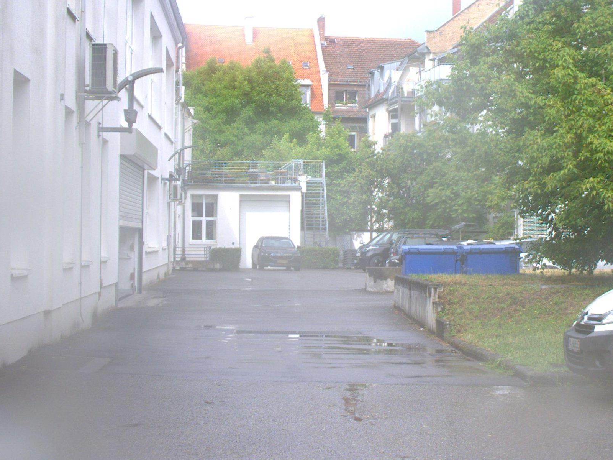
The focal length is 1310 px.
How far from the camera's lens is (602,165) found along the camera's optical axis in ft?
66.2

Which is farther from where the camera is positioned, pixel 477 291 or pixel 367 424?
pixel 477 291

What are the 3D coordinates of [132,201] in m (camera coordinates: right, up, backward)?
(-3.68, 0.60, -27.79)

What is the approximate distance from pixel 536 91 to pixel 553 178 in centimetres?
147

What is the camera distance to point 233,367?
1440 centimetres

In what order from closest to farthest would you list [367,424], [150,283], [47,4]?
[367,424] < [47,4] < [150,283]

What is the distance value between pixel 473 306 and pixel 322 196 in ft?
175

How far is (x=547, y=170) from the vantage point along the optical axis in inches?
851

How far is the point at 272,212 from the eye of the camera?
211 feet

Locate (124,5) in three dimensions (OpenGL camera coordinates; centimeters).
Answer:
(-371, 455, -2677)

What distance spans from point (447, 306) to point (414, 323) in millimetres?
2241

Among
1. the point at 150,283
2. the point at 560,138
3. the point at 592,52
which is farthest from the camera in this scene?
the point at 150,283

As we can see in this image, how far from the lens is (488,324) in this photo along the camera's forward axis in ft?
65.5

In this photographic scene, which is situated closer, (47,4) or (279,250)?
(47,4)

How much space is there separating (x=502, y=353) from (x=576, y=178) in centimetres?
461

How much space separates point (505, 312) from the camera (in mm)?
20517

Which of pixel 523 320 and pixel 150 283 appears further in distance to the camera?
pixel 150 283

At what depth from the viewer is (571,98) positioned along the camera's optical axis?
19824mm

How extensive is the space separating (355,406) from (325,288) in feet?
75.8

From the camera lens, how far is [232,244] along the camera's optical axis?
53651mm

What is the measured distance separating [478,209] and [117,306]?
144 feet

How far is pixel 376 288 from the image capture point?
34550 mm

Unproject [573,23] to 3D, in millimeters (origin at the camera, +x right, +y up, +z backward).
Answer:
(4723, 3620, -23158)
